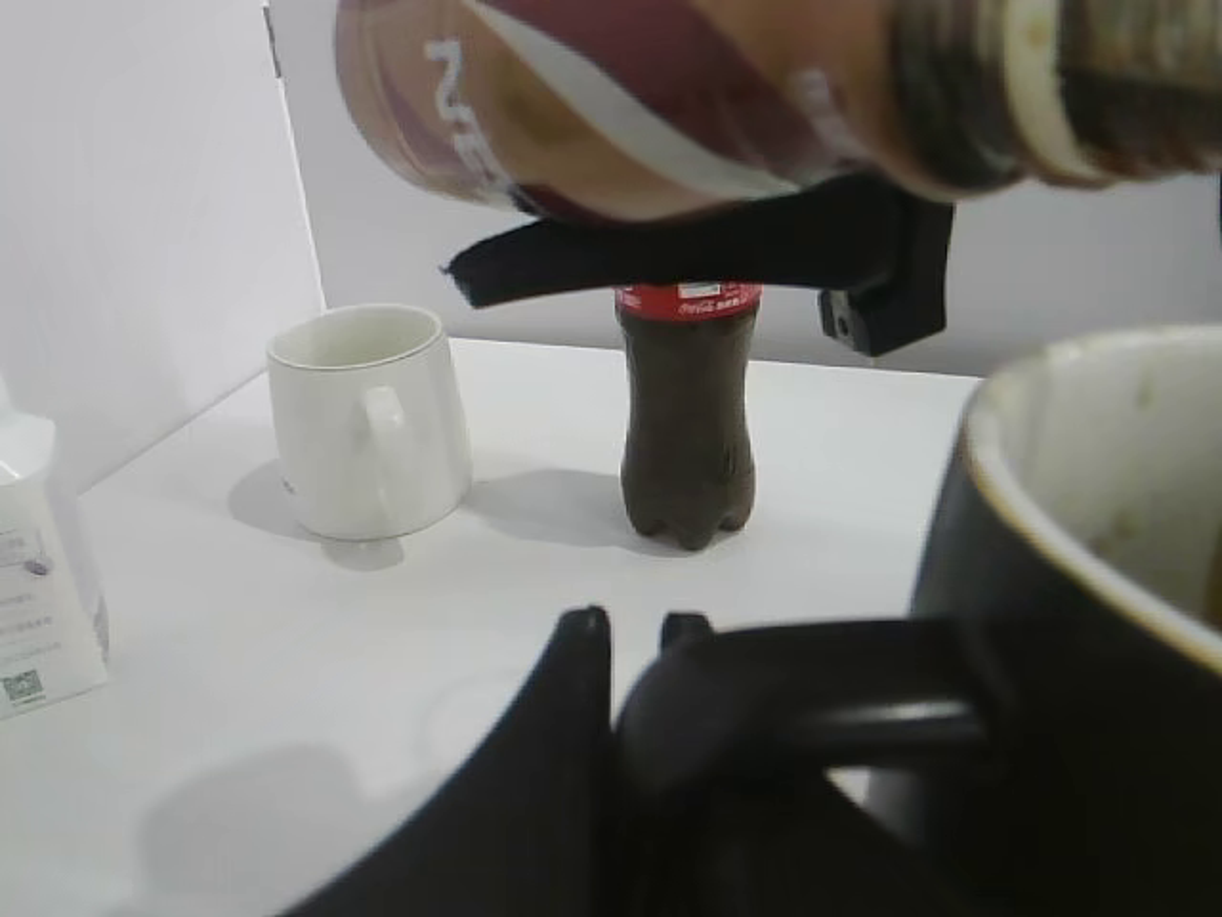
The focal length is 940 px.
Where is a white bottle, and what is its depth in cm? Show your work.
Location: (39, 575)
Edges: (54, 425), (54, 703)
Size in the image = 703 − 425 = 278 px
Real size ≈ 10.4 cm
Depth = focal length × real size / size in the image = 940 × 10.4 / 278 = 35.2 cm
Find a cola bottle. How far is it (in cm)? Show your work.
Location: (686, 409)
Edges: (629, 416), (745, 416)
Size in the image = 745 − 629 = 116 px
Real size ≈ 5.2 cm
Depth = focal length × real size / size in the image = 940 × 5.2 / 116 = 42.1 cm
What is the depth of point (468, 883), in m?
0.064
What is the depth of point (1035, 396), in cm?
10.4
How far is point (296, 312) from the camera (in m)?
0.679
